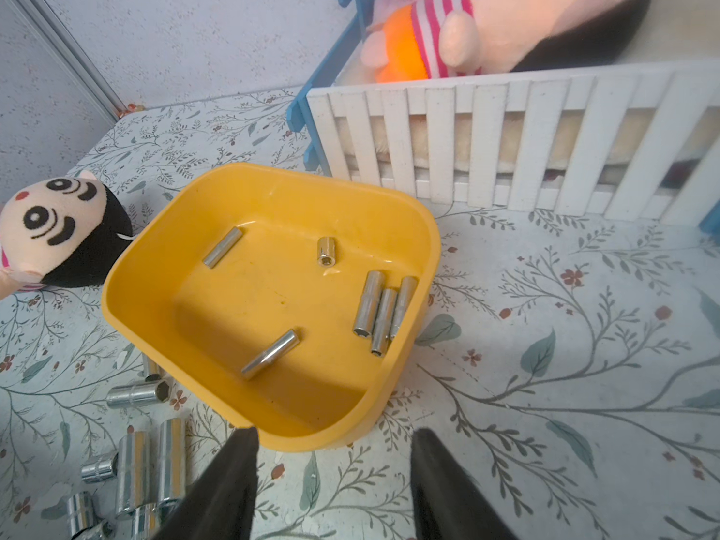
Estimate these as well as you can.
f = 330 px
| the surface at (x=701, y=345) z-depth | 0.201m |
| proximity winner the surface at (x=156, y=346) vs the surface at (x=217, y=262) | The surface at (x=156, y=346) |
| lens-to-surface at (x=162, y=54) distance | 0.559m |
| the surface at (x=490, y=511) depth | 0.068m |
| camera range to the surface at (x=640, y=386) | 0.196m |
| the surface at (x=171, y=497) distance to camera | 0.206m |
